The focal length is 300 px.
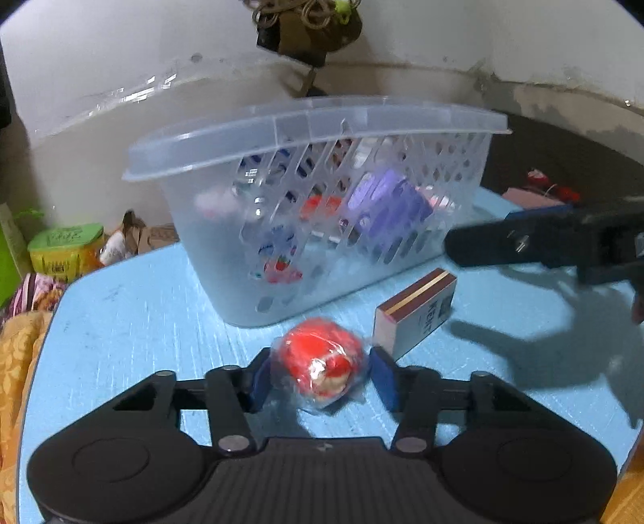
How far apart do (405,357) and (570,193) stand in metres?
1.006

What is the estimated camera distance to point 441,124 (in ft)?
0.482

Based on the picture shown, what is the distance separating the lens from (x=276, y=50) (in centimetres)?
56.0

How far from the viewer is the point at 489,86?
3.099 ft

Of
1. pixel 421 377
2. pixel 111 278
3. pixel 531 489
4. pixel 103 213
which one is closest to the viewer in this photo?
pixel 531 489

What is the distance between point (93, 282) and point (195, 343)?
18.0cm

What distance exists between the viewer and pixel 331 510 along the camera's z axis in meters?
0.041

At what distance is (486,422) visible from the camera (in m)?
0.063

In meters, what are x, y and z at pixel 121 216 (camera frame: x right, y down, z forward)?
(-0.651, -0.229, 0.802)

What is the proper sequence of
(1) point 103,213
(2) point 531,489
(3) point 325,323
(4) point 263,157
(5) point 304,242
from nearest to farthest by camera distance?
(2) point 531,489 < (4) point 263,157 < (3) point 325,323 < (5) point 304,242 < (1) point 103,213

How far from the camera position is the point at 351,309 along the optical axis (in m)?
0.205

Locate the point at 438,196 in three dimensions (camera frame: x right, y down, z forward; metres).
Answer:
(0.087, -0.067, 0.203)

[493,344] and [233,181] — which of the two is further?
[493,344]

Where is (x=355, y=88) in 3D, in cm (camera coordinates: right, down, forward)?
(11.3, -66.1, 83.8)

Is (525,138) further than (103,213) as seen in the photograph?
Yes

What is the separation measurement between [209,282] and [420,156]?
0.151 m

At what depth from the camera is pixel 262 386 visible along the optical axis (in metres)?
0.117

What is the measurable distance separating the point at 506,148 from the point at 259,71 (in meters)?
0.959

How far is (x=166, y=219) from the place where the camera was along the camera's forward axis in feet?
2.863

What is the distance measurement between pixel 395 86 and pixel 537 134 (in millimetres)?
574

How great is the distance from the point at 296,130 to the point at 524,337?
187 millimetres

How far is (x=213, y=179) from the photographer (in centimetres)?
12.0

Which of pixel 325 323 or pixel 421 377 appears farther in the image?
pixel 325 323
